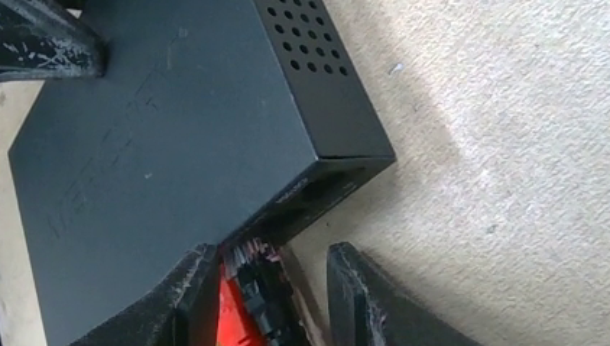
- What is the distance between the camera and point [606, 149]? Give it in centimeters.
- Point [606, 149] appears at a camera distance of 10.9 cm.
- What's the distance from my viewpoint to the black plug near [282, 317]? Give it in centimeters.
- Looking through the camera, the black plug near [282, 317] is about 15.0 cm away.
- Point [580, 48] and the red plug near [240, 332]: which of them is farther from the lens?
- Of the two, point [580, 48] and the red plug near [240, 332], the farther is the red plug near [240, 332].
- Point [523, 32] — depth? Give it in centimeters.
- The depth of point [523, 32] is 12.0 cm.
